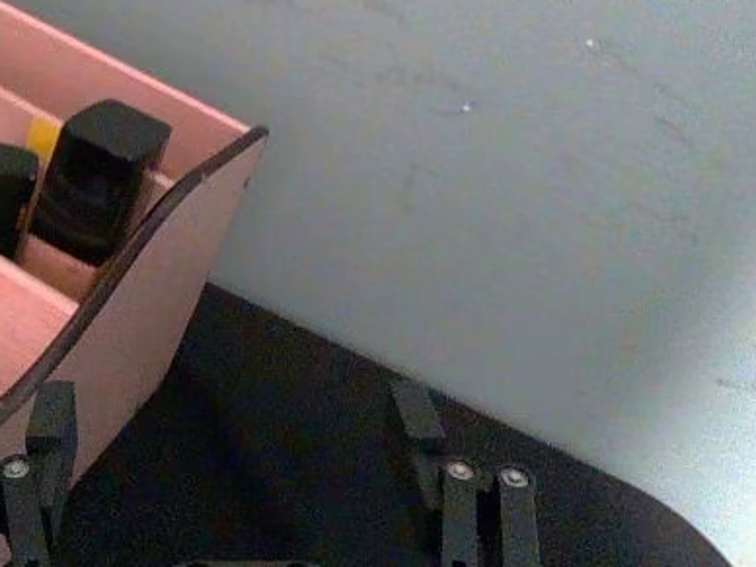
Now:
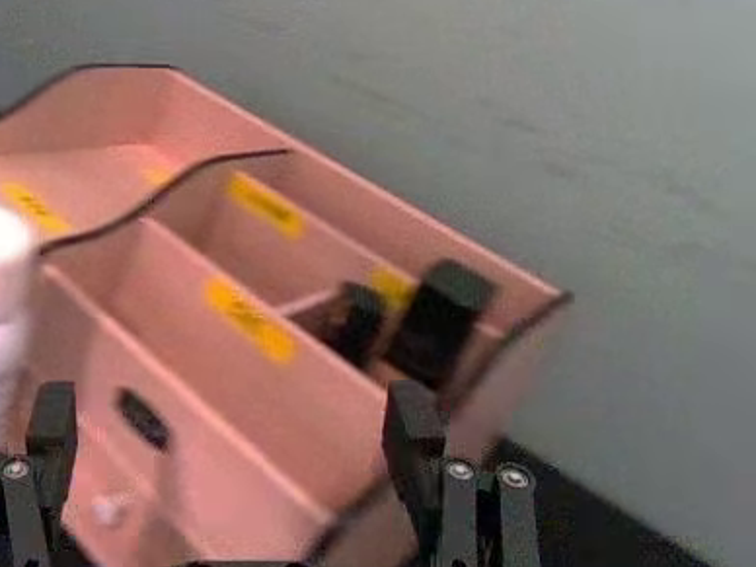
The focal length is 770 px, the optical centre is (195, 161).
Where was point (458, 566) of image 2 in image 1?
on the gripper
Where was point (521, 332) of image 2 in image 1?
[202, 179]
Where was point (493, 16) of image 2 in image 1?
out of view
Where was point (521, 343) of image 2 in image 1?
[203, 192]
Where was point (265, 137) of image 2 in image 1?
out of view
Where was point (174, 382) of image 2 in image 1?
out of view
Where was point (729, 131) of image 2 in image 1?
out of view
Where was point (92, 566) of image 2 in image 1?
out of view
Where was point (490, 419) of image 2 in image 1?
[180, 284]
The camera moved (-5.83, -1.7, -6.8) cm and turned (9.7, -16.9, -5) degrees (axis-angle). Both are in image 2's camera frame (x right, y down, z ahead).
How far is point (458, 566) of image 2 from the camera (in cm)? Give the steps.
Same point in image 1: it moves with the camera, so can't triangulate
Estimated depth ≈ 11.8 cm
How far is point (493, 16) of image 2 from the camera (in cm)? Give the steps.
Same point in image 1: out of view, so can't triangulate
Estimated depth ≈ 45.3 cm
